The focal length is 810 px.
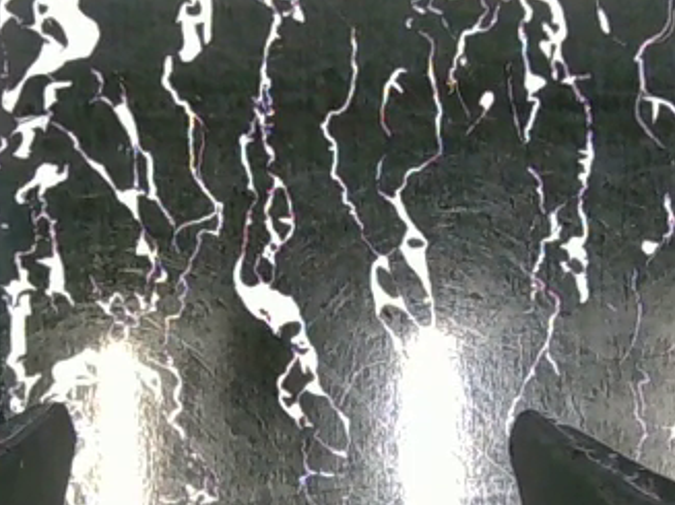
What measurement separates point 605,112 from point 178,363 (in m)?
0.202

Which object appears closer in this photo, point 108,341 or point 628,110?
point 108,341

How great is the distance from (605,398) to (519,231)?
0.077 metres

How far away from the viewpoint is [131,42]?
0.328m

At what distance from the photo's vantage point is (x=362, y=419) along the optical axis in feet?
1.052

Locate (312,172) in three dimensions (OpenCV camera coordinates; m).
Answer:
(-0.010, -0.032, 0.329)

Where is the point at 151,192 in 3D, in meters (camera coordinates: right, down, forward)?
(-0.074, -0.024, 0.323)

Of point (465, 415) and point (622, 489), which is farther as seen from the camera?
point (465, 415)

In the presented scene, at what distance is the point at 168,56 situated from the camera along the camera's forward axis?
32.8cm

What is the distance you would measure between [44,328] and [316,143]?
0.132m

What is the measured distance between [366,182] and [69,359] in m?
0.139

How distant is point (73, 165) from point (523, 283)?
0.187 m

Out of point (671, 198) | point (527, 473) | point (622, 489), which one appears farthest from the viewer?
point (671, 198)

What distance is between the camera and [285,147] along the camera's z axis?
1.079ft

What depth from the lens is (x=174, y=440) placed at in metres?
0.314

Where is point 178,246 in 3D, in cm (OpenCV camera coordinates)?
(-6.4, -0.2, 32.1)

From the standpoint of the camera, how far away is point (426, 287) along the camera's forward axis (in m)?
0.328

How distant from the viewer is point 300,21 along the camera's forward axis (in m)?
0.334

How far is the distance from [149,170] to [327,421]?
0.405 feet

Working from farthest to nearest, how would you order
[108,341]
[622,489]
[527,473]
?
[108,341] > [527,473] > [622,489]

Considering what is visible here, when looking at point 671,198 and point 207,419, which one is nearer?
point 207,419

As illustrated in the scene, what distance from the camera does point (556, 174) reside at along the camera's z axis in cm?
33.7

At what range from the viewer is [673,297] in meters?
0.336
